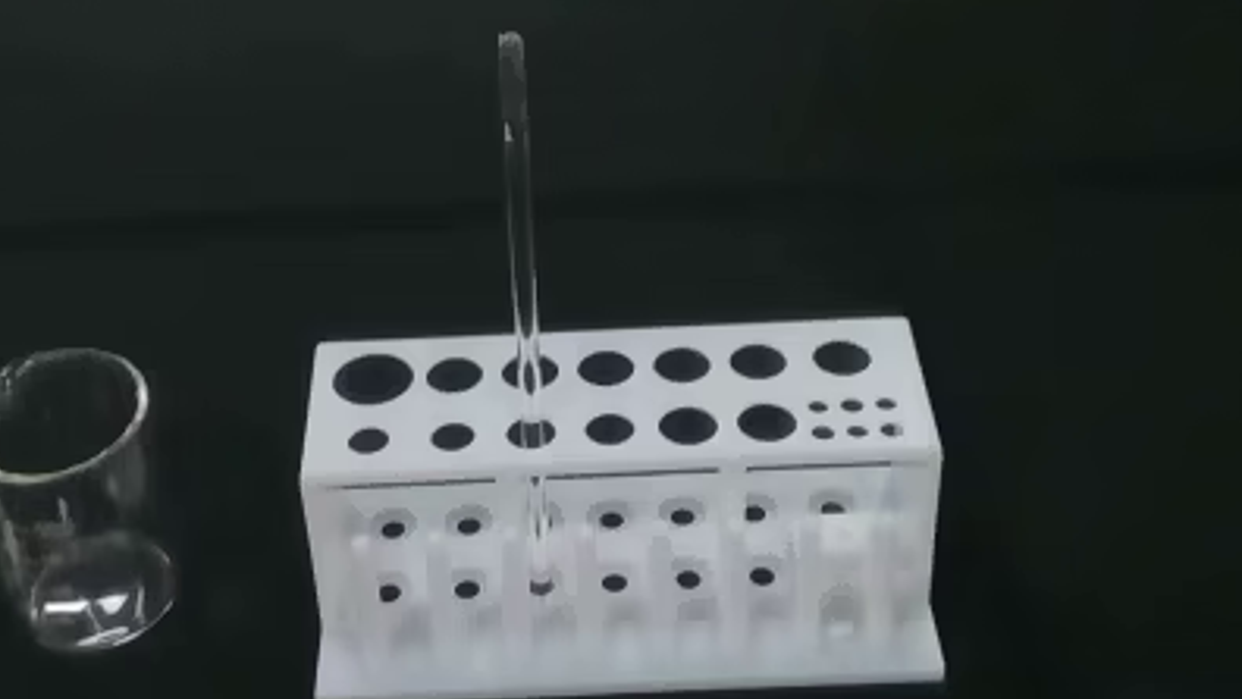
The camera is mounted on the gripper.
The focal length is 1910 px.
Question: How much does the white plastic test tube rack @ (744, 471) measure along its longest side in inches?
Answer: Somewhere around 8.9 in.

Question: Judging by the image, how wide do you think the white plastic test tube rack @ (744, 471) is in inches?
Answer: The white plastic test tube rack @ (744, 471): about 5.2 in.

Question: Please report the distance between the lens and the white plastic test tube rack @ (744, 471). Answer in inches.
Answer: About 26.8 in.

